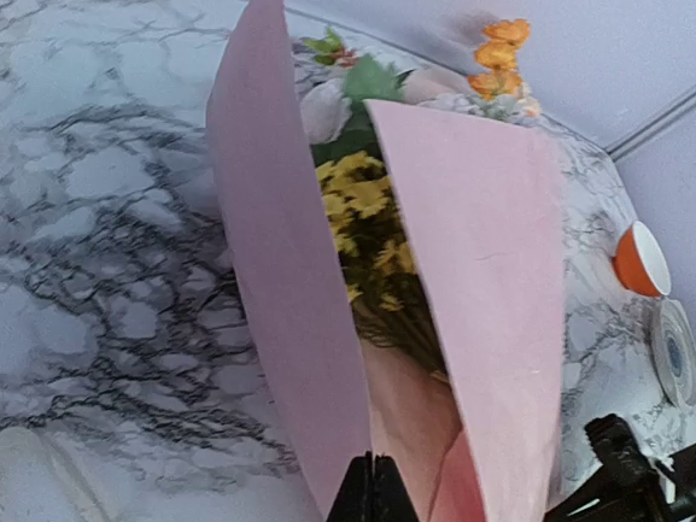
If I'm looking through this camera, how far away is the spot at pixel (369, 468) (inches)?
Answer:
3.3
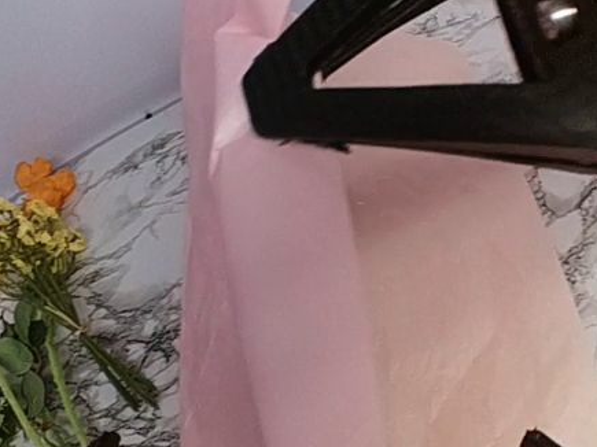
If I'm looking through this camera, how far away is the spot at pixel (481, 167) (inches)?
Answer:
14.5
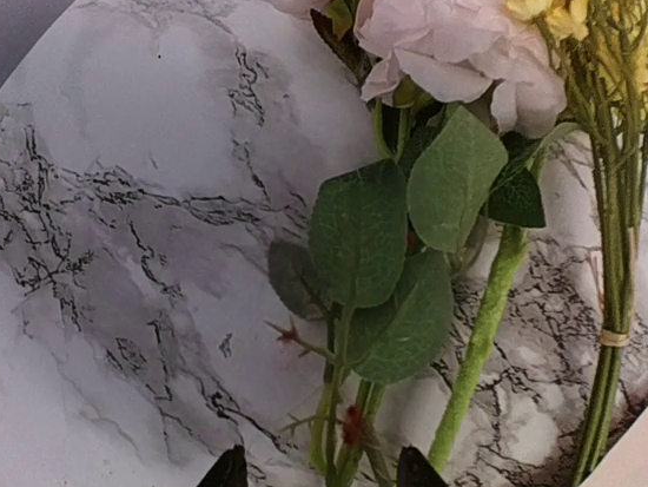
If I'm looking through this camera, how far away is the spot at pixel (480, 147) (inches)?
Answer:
3.8
